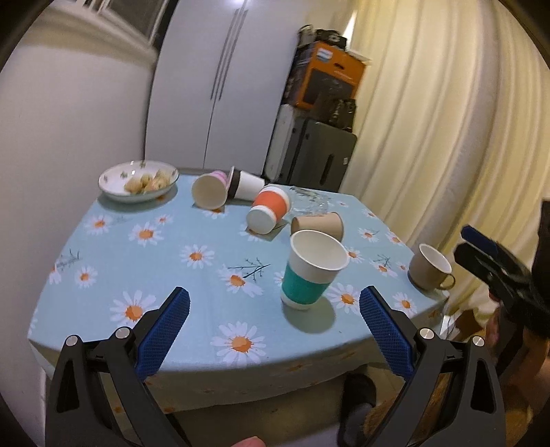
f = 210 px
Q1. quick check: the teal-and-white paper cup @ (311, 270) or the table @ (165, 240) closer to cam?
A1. the teal-and-white paper cup

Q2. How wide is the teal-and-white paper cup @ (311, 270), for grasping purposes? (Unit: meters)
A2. approx. 0.061 meters

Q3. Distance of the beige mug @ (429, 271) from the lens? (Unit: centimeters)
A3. approx. 34.7 centimeters

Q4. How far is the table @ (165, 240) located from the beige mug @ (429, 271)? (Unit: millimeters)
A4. approx. 502 millimeters

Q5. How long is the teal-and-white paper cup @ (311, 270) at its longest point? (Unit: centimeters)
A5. approx. 10.2 centimeters

